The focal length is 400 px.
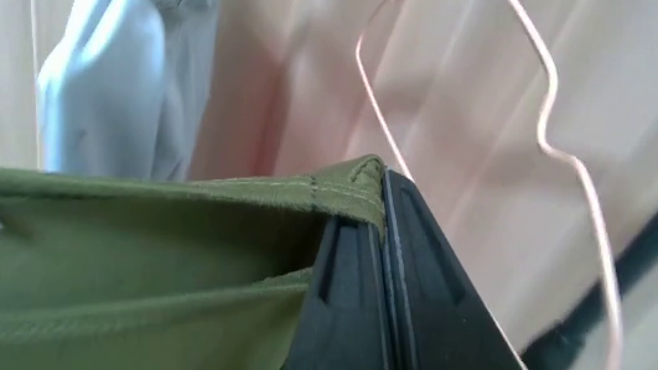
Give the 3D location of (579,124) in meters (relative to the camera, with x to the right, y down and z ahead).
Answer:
(0.289, -0.070, 0.451)

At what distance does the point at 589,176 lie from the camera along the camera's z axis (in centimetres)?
46.4

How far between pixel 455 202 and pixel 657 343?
32.8 centimetres

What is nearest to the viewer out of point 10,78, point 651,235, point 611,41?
point 651,235

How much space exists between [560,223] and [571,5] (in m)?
0.255

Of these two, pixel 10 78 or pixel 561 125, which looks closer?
pixel 561 125

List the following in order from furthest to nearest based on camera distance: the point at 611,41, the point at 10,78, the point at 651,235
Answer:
the point at 10,78, the point at 611,41, the point at 651,235

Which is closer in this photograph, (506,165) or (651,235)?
(651,235)

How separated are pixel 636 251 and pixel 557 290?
0.326 meters

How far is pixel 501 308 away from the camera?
56.9cm

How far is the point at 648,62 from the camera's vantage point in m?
0.407

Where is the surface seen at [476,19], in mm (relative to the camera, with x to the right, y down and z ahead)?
(166, -186, 448)

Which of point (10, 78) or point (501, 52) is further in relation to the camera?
point (10, 78)

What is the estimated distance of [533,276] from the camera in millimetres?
533

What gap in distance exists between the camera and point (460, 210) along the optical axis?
0.537m

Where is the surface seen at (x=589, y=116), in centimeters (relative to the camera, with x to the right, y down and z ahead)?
(29.6, -7.8, 44.4)

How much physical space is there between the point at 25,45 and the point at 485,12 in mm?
737

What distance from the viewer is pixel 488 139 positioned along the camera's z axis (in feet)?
1.613

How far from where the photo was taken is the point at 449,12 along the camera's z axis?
1.494 feet

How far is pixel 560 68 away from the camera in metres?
0.439

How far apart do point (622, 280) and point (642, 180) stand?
0.884 ft

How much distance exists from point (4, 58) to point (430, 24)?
2.371 feet

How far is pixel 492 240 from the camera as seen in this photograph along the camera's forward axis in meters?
0.537
